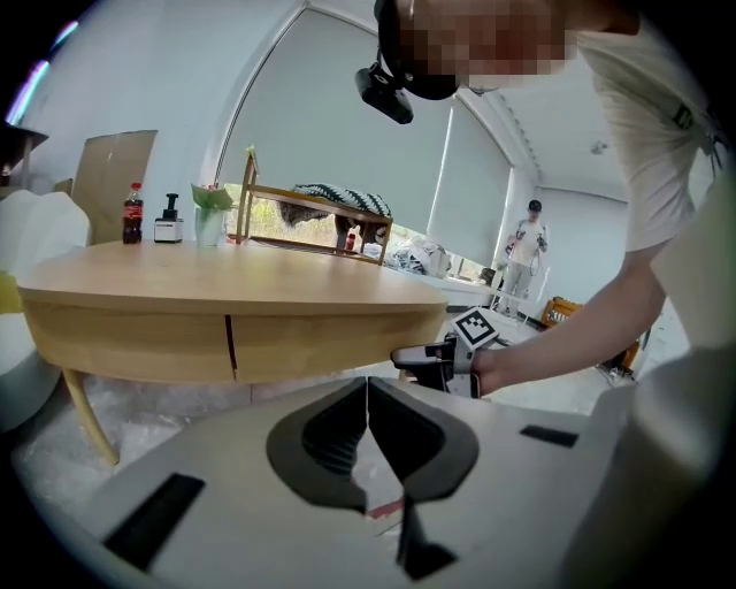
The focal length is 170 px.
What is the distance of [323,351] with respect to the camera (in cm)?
22.6

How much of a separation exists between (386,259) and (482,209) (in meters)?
1.599

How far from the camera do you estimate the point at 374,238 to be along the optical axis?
1.103 m

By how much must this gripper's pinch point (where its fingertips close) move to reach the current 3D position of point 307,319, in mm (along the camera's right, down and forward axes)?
(-78, -22, 87)

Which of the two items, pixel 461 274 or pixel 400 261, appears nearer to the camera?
pixel 400 261

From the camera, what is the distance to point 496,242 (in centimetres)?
222.8

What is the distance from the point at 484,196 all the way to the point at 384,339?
7.867ft

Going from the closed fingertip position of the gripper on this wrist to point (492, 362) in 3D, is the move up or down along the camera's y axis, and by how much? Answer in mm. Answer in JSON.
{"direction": "down", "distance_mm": 57}

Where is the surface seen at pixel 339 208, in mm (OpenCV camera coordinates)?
(-118, -364, 703)

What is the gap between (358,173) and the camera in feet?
3.573

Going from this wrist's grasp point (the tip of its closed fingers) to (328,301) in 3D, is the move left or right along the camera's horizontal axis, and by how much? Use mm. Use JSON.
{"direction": "left", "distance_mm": 53}

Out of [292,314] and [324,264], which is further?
[324,264]

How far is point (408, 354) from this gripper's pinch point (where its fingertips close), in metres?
0.183

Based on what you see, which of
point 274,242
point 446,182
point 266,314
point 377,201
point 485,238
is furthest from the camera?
point 485,238

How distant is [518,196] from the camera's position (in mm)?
2080

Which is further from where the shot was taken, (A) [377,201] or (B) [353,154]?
(B) [353,154]

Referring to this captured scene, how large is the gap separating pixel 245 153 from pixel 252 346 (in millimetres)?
1206

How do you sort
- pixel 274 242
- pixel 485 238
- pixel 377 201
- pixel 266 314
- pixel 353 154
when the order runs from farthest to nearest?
pixel 485 238 → pixel 353 154 → pixel 274 242 → pixel 377 201 → pixel 266 314

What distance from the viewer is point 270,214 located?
3.726 feet

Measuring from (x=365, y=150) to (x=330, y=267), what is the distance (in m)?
1.128

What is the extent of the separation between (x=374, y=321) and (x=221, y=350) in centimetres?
20.2

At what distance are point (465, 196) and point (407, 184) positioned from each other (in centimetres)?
81.7

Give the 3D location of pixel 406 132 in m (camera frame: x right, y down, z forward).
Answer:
(0.315, -1.277, 1.076)

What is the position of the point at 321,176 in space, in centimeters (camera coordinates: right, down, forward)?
(-30.0, -76.6, 100.1)

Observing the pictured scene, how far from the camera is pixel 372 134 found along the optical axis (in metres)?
0.991

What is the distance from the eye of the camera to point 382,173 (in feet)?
3.805

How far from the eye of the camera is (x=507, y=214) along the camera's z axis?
212.7 cm
